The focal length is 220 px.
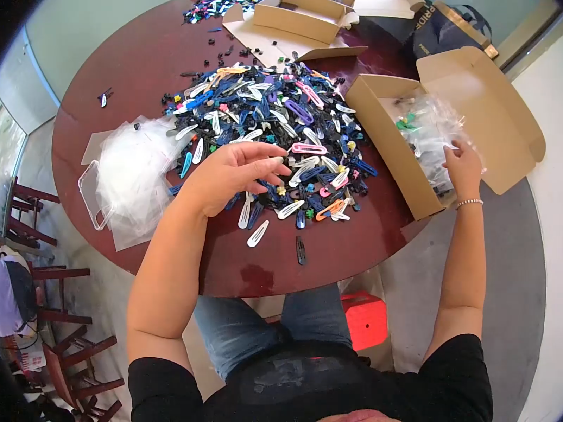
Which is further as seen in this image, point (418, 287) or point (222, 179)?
point (418, 287)

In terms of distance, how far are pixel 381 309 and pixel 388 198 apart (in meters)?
0.733

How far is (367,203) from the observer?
393 mm

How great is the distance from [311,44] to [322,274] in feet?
2.031

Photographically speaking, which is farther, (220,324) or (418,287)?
(418,287)

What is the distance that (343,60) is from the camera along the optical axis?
0.572 meters

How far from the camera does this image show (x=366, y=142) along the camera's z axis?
1.361 ft

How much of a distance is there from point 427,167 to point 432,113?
6.67 inches

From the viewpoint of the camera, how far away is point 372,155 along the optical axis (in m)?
0.414

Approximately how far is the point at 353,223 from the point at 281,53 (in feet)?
1.561

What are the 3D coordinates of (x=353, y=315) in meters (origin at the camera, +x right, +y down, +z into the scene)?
(0.316, 0.471, 0.854)

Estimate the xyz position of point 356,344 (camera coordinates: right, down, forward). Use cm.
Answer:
(38.1, 71.1, 93.8)

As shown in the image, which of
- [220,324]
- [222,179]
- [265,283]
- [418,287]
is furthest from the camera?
[418,287]

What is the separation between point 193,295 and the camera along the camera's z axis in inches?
10.53

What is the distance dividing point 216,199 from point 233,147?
0.069 meters

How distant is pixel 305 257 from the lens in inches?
13.08

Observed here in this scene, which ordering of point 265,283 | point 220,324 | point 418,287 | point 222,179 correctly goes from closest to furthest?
point 222,179
point 265,283
point 220,324
point 418,287

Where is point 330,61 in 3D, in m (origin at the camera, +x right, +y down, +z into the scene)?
(0.149, -0.489, 0.568)

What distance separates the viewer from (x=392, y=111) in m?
0.487

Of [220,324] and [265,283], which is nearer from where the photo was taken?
[265,283]

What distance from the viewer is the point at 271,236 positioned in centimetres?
33.3

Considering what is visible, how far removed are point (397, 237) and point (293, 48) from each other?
558 millimetres

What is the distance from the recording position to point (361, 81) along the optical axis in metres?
0.368
